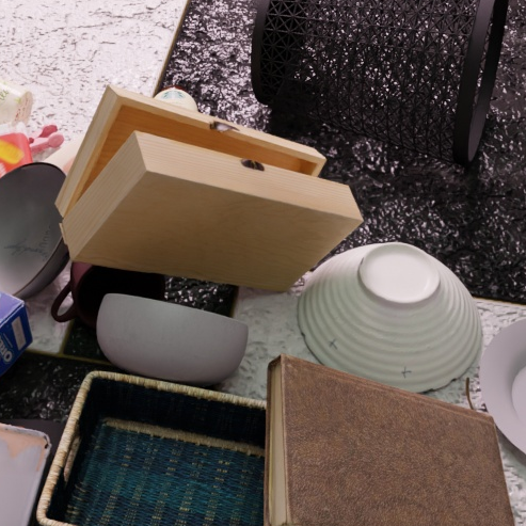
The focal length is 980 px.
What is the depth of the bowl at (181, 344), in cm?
85.0
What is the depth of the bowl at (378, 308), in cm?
92.2
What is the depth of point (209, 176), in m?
0.83
